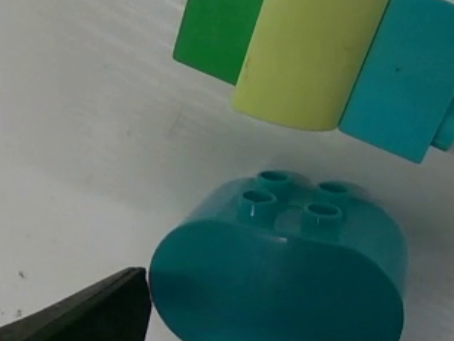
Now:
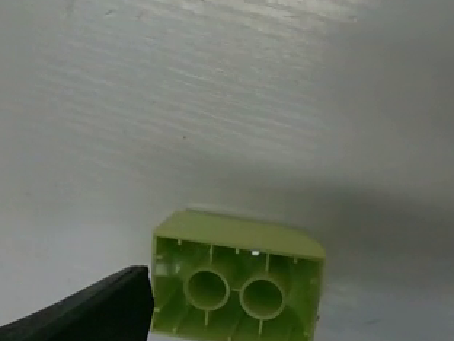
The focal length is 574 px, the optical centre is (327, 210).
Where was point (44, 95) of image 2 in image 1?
[129, 204]
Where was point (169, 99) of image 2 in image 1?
hidden
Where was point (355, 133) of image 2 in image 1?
[425, 319]
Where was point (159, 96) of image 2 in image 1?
hidden
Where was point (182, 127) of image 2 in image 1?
hidden
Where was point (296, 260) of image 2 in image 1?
out of view
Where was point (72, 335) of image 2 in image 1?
on the gripper
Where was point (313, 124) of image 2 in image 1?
hidden
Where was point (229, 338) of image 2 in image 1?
out of view
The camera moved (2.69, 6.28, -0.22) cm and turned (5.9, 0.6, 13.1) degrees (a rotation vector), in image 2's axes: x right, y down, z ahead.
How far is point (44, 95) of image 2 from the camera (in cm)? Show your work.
Match in image 1: (129, 204)
Lens distortion: small
Without the rotation = (129, 204) rotated by (-5.9, -0.6, -13.1) degrees = (131, 309)
Shift in y = 309 - 95 = 214 px
Pixels from centre = 309 - 210 = 99 px
Depth = (focal length * move down - pixels from centre * move ahead) / shift = (574 * 6.28 - 99 * (-0.22)) / 214 = (3604.72 - (-21.78)) / 214 = 3626.5 / 214 = 16.9 cm
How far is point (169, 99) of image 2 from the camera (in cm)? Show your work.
Match in image 1: hidden, so can't triangulate
Estimated depth: about 16.5 cm
